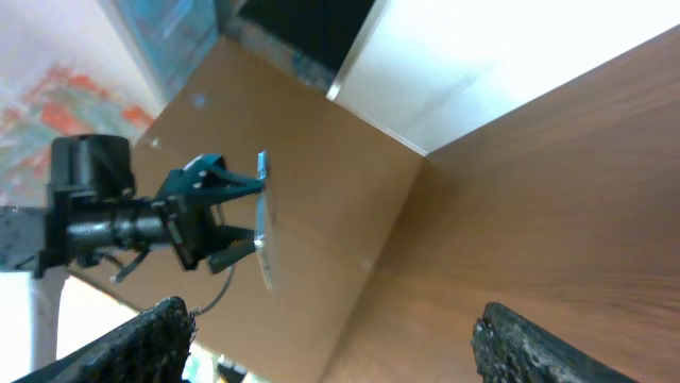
Which has the larger depth value, the spot at pixel (92, 236) or the spot at pixel (227, 220)? -> the spot at pixel (227, 220)
Tell me the distance from the viewpoint to the spot at pixel (344, 239). In cm, please. -> 104.8 centimeters
Depth of the spot at pixel (296, 106) from the viewer (cm)? -> 108.2 centimeters
How far from the camera would you say the spot at pixel (628, 200) is (cm)? -> 40.8 centimeters
The spot at pixel (34, 29) further away than the spot at pixel (357, 43)? Answer yes or no. -> yes
How much is the distance from the spot at pixel (296, 106) to the spot at pixel (344, 239) (cm)? -> 43.9 centimeters
what is distance between the spot at pixel (34, 29) and the spot at pixel (628, 200)
In cm, please. -> 280.7 centimeters
Roughly how far is the spot at pixel (227, 220) from the spot at pixel (357, 43) in the actual scene (cm)? -> 59.1 centimeters
